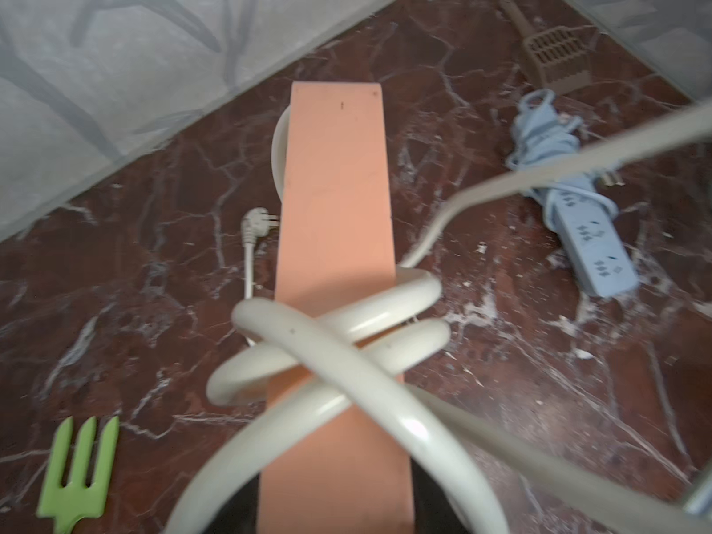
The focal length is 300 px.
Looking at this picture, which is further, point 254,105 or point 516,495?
point 254,105

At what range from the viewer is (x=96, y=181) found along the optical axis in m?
0.405

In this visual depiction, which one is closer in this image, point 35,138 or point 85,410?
point 85,410

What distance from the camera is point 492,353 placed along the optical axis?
36.4cm

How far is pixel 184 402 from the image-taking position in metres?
0.333

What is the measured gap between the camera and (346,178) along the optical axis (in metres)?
0.087

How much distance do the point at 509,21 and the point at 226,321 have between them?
0.627m

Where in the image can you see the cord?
[343, 333]

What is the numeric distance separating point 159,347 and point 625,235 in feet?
1.995

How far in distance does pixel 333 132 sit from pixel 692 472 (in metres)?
0.502

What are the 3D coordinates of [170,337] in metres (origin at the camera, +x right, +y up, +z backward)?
(-0.227, -0.080, -0.352)

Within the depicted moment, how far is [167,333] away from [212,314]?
0.189 ft

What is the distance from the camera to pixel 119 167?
41.1 cm

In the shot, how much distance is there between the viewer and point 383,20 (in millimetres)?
503

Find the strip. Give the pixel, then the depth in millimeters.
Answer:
[335,185], 86 millimeters

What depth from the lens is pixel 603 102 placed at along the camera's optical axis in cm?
47.2

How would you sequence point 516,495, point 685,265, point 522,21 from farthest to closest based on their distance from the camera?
point 522,21 > point 685,265 > point 516,495

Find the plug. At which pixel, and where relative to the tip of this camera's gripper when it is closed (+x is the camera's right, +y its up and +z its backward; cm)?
[253,221], offset (-12.9, 10.5, -28.8)

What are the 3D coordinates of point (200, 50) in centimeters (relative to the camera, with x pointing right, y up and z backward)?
(-21.9, 28.5, -40.6)

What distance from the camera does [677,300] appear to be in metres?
0.392
